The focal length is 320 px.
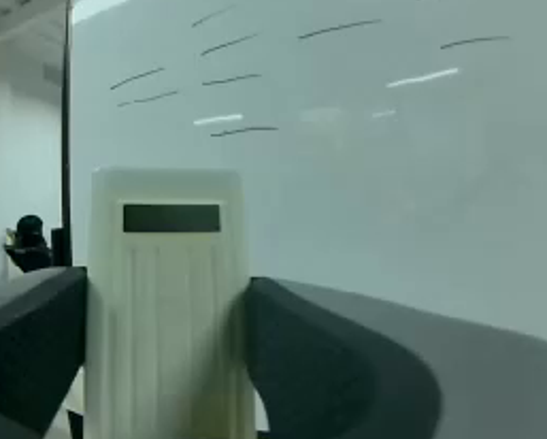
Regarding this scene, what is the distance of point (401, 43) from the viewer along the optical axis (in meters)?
0.39

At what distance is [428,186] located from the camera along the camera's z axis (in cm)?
40.9

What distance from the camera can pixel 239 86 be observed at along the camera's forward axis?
0.43 metres

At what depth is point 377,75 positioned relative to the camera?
403 mm

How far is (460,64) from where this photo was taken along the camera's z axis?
1.262 ft

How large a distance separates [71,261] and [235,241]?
53.2cm

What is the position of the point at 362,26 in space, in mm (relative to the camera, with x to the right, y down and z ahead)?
(137, -252, 398)

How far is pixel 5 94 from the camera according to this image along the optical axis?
2.08 meters

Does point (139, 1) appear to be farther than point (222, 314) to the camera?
Yes

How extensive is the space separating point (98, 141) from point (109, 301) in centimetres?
48.6

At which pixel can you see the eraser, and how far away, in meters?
[167, 280], 0.096 meters

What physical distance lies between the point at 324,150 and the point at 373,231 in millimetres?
119

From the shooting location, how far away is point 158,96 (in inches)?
17.98

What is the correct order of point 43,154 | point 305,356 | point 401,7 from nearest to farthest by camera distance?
point 305,356 → point 401,7 → point 43,154

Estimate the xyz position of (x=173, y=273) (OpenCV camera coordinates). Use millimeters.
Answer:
(-29, 17, 97)

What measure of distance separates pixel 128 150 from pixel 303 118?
0.915 feet

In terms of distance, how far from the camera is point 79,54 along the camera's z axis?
47.5 cm

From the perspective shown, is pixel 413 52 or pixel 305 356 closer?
pixel 305 356
